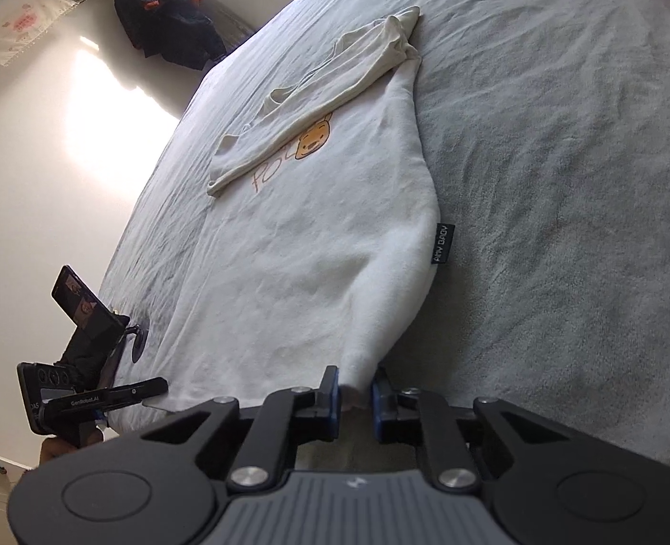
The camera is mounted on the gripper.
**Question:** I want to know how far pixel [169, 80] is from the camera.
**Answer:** 2146 mm

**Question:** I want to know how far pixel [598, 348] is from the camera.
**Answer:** 102 mm

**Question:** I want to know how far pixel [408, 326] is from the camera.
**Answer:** 151 mm

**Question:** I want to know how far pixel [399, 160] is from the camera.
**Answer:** 214 mm

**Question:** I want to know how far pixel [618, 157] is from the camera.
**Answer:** 121 mm

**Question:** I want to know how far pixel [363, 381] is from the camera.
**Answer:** 128 mm

